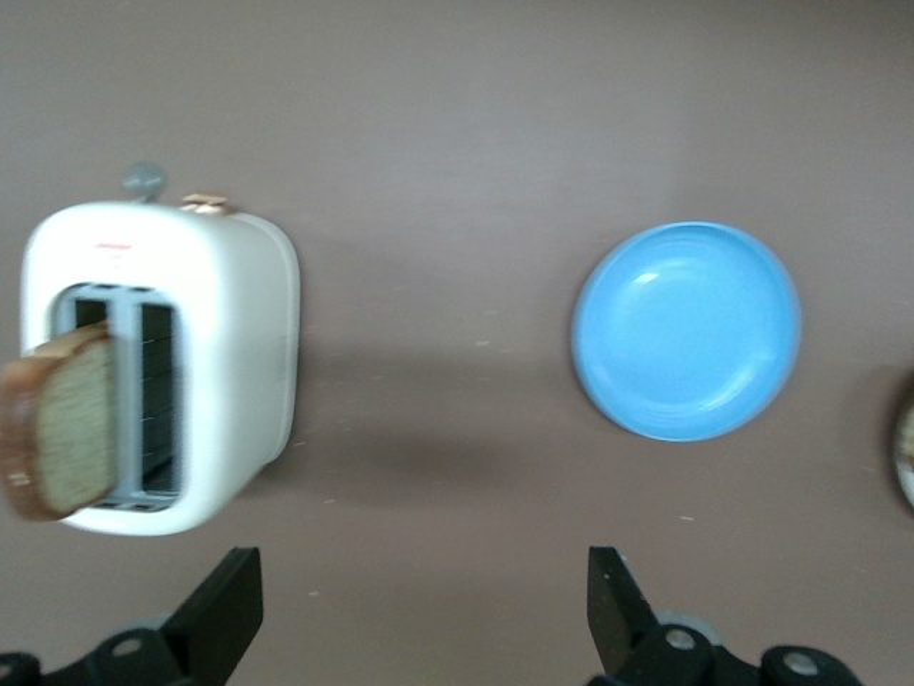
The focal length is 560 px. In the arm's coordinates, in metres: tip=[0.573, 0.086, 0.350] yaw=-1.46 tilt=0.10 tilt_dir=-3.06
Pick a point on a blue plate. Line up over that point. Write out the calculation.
Blue plate: pixel (687, 332)
Spot straight below the gripper: (451, 343)
Gap right in the picture ≈ 0.219 m
Gap up in the picture ≈ 0.007 m
Picture right, in the arm's axes = (cos(yaw), sin(yaw)) = (cos(-1.46), sin(-1.46)) = (0.111, -0.994)
Picture up, in the arm's axes = (-sin(yaw), cos(yaw)) = (0.994, 0.111)
Move = gap right * picture right + gap up * picture up = 0.219 * (0.111, -0.994) + 0.007 * (0.994, 0.111) = (0.031, -0.217) m
Target = tip + move = (0.573, 0.086) + (0.031, -0.217) = (0.604, -0.131) m
Distance to move = sqrt(0.031^2 + (-0.217)^2) = 0.219 m
Lined up before the move (within 0.02 m)? 0.219 >= 0.02, so no
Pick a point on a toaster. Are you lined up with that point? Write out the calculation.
Toaster: pixel (194, 285)
Spot straight below the gripper: (451, 343)
Gap right in the picture ≈ -0.154 m
Gap up in the picture ≈ 0.070 m
Picture right, in the arm's axes = (cos(yaw), sin(yaw)) = (cos(-1.46), sin(-1.46)) = (0.111, -0.994)
Picture up, in the arm's axes = (-sin(yaw), cos(yaw)) = (0.994, 0.111)
Move = gap right * picture right + gap up * picture up = -0.154 * (0.111, -0.994) + 0.070 * (0.994, 0.111) = (0.052, 0.161) m
Target = tip + move = (0.573, 0.086) + (0.052, 0.161) = (0.625, 0.247) m
Distance to move = sqrt(0.052^2 + 0.161^2) = 0.169 m
Lined up (within 0.02 m)? 0.169 >= 0.02, so no
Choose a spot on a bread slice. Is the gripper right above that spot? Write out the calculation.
Bread slice: pixel (59, 465)
Spot straight below the gripper: (451, 343)
Gap right in the picture ≈ -0.219 m
Gap up in the picture ≈ -0.026 m
Picture right, in the arm's axes = (cos(yaw), sin(yaw)) = (cos(-1.46), sin(-1.46)) = (0.111, -0.994)
Picture up, in the arm's axes = (-sin(yaw), cos(yaw)) = (0.994, 0.111)
Move = gap right * picture right + gap up * picture up = -0.219 * (0.111, -0.994) + (-0.026) * (0.994, 0.111) = (-0.050, 0.215) m
Target = tip + move = (0.573, 0.086) + (-0.050, 0.215) = (0.523, 0.301) m
Distance to move = sqrt((-0.050)^2 + 0.215^2) = 0.221 m
Lined up (within 0.02 m)? 0.221 >= 0.02, so no
